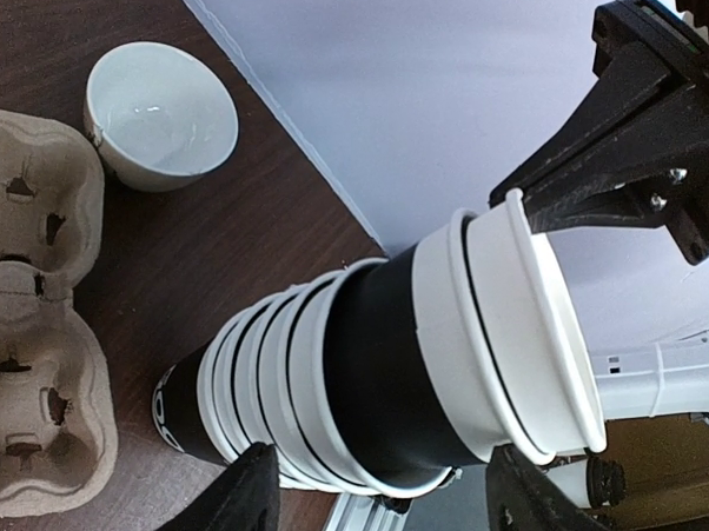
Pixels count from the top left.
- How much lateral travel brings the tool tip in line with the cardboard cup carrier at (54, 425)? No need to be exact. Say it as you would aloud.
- Left nineteen centimetres.
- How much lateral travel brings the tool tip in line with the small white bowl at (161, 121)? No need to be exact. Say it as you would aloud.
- Left seventeen centimetres.
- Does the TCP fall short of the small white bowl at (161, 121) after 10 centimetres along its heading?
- Yes.
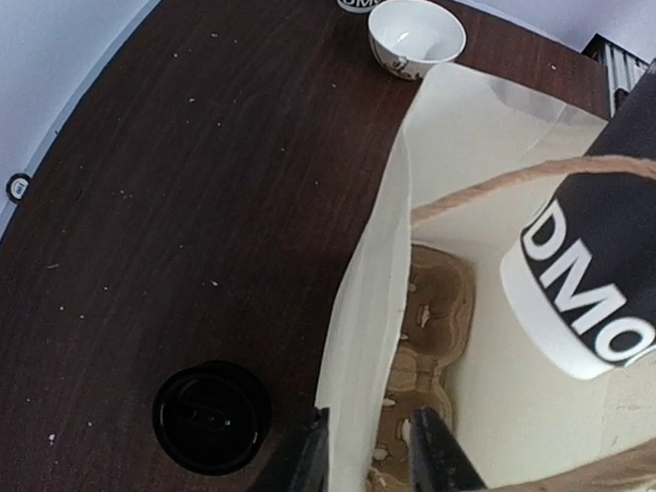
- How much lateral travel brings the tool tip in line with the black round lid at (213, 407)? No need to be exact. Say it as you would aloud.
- Left twelve centimetres.
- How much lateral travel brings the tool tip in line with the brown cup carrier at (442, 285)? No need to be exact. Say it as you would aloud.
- Right six centimetres.
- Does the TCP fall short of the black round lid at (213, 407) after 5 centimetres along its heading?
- Yes.
